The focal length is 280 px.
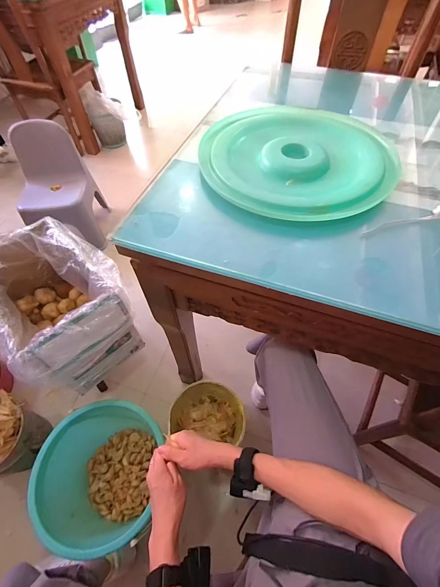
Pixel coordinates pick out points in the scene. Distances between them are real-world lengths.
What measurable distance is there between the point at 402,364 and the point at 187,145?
1.896 feet

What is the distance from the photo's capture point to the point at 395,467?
3.072ft

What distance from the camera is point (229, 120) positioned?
611 mm

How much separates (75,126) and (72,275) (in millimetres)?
1496

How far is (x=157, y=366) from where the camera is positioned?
3.719ft

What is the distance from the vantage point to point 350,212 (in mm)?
454

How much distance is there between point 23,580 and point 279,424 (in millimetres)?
568

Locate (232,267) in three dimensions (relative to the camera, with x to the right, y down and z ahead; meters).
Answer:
(0.019, -0.037, 0.411)

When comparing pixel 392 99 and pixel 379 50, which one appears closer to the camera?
pixel 392 99

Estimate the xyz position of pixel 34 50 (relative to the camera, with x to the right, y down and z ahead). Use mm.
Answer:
(-965, -1259, 1460)

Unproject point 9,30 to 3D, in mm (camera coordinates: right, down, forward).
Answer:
(-1064, -1327, 1419)

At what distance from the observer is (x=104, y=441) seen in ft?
2.967

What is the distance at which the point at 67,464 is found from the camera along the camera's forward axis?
0.765 m

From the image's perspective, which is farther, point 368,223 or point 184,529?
point 184,529

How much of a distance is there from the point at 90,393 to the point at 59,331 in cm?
51.9

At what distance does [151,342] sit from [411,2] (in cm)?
218.9

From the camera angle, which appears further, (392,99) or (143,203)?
(392,99)

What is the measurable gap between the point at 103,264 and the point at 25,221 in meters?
0.781

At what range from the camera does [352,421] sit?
105.4 cm

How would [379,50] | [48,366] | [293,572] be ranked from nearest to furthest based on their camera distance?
1. [293,572]
2. [48,366]
3. [379,50]

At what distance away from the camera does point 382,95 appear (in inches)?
32.97

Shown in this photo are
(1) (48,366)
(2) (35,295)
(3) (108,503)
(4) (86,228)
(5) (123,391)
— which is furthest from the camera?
(4) (86,228)

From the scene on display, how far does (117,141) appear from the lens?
1997mm
